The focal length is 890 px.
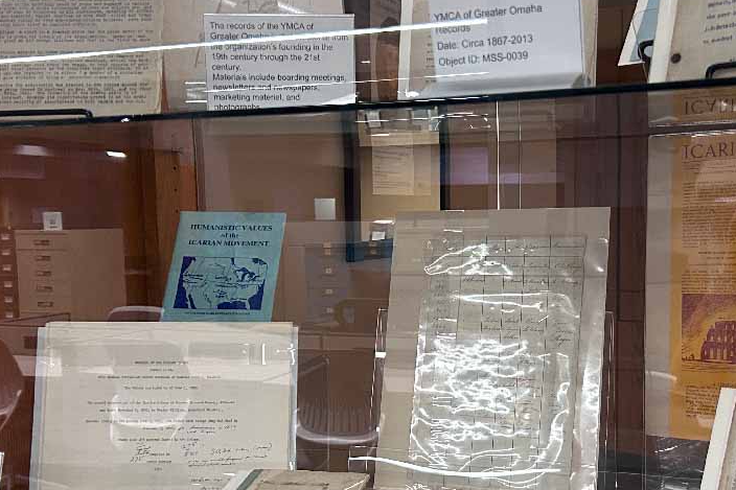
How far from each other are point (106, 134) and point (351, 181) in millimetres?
319

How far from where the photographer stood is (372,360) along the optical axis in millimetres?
1132

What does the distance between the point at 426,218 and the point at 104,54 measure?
1.44 feet

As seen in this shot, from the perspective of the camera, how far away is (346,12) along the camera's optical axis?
1069mm

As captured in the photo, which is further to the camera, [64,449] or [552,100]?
[64,449]

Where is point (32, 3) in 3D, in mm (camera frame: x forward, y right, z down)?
(1145, -411, -296)

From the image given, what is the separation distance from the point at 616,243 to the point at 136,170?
664mm

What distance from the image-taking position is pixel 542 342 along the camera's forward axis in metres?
1.04

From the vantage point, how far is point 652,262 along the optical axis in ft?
3.32

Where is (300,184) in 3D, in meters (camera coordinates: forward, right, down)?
(1.23, -0.09, -0.08)

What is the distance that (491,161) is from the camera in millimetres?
1123

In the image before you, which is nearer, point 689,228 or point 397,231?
point 689,228

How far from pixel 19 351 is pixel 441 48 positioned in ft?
2.27

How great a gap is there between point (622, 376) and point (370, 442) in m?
0.32

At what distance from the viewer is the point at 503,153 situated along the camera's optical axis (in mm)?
1114

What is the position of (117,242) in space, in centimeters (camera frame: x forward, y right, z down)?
(129, -35, 0)

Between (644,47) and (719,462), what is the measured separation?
0.41 metres

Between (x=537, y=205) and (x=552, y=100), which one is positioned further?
(x=537, y=205)

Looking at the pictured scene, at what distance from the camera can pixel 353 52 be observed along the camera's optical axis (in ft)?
3.35

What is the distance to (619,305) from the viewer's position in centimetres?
102

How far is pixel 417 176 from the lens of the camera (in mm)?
1150
